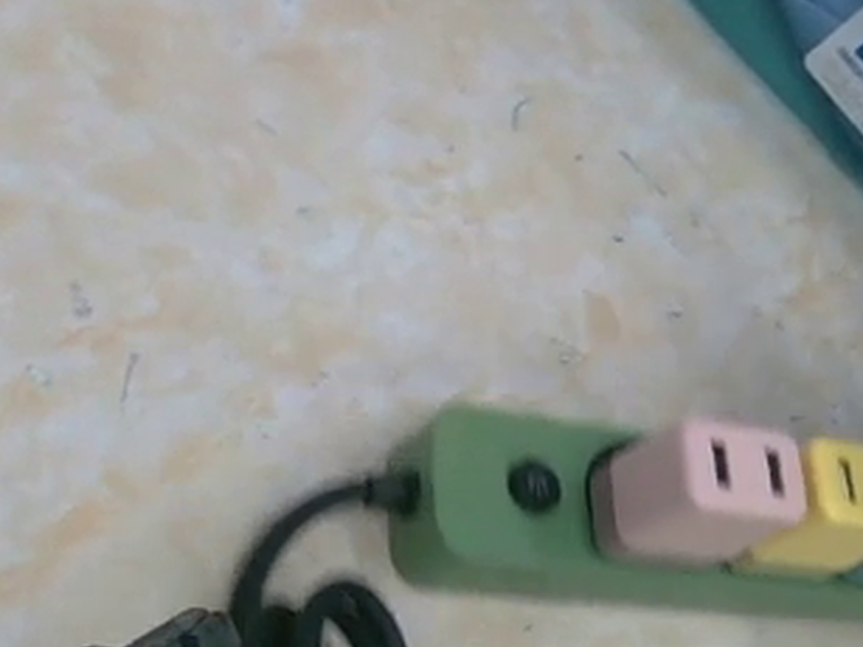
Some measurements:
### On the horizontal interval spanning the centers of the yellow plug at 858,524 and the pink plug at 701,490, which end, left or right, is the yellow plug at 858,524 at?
Right

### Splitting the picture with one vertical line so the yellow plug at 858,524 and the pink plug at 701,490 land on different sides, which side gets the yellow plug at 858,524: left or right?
Right

